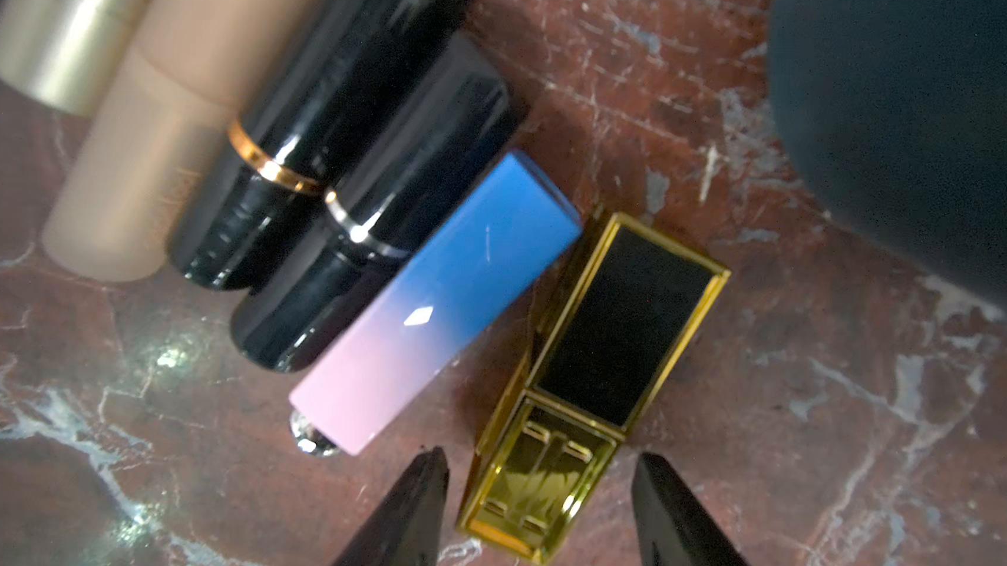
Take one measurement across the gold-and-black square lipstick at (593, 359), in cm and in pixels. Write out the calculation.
Physical span ≈ 7.3 cm
Edge pixels: (485, 540), (667, 236)
Apparent span = √((667 - 485)² + (540 - 236)²) = 354 px
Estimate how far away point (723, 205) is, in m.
0.088
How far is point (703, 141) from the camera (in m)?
0.085
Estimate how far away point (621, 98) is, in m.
0.084
